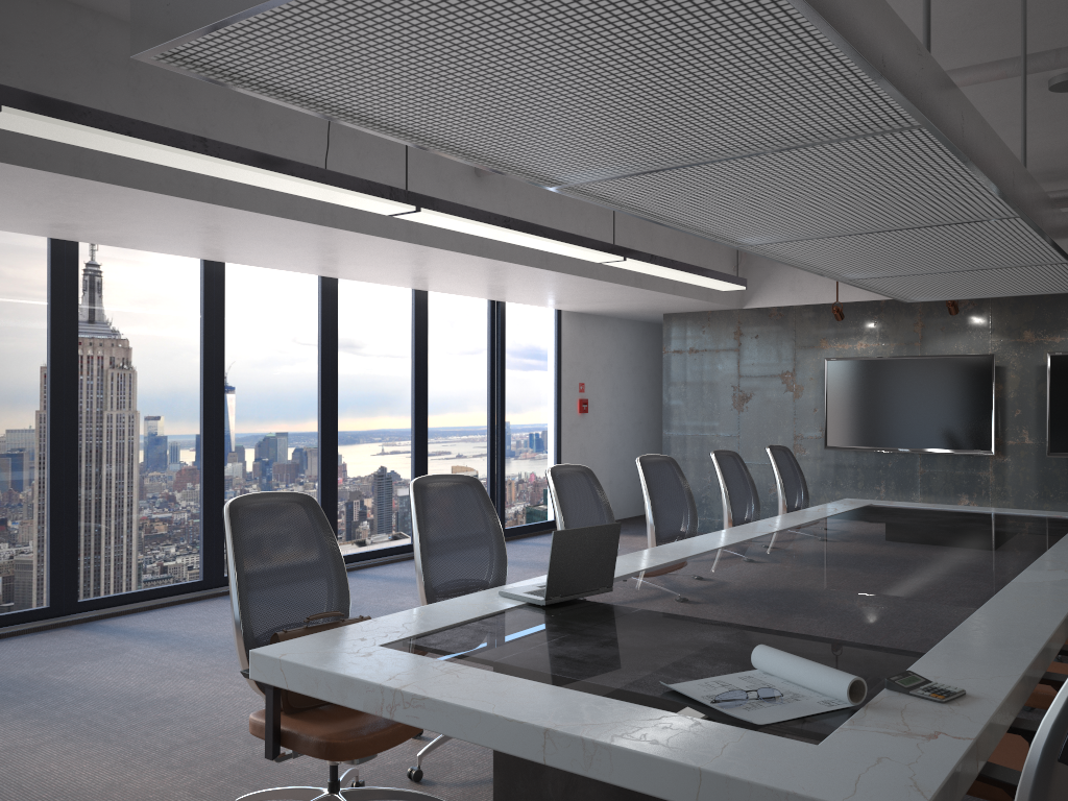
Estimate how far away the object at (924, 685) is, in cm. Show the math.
Opposite edges: (890, 677), (962, 696)
Physical span: about 19.1 cm
Span in the image = sqrt((962 - 890)^2 + (696 - 677)^2) = 74 px
Focal length: about 920 px
Depth = focal length * physical span / span in the image = 920 * 19.1 / 74 = 237.5 cm
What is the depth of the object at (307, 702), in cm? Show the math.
Opposite edges: (271, 636), (370, 618)
Physical span: about 34.5 cm
Span in the image = sqrt((370 - 271)^2 + (636 - 618)^2) = 101 px
Depth = focal length * physical span / span in the image = 920 * 34.5 / 101 = 314.3 cm
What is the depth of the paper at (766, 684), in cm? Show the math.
Opposite edges: (664, 683), (867, 690)
Physical span: about 51.7 cm
Span in the image = sqrt((867 - 664)^2 + (690 - 683)^2) = 203 px
Depth = focal length * physical span / span in the image = 920 * 51.7 / 203 = 234.3 cm
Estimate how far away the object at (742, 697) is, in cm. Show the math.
Opposite edges: (713, 698), (782, 694)
Physical span: about 17.1 cm
Span in the image = sqrt((782 - 713)^2 + (698 - 694)^2) = 69 px
Depth = focal length * physical span / span in the image = 920 * 17.1 / 69 = 228.0 cm
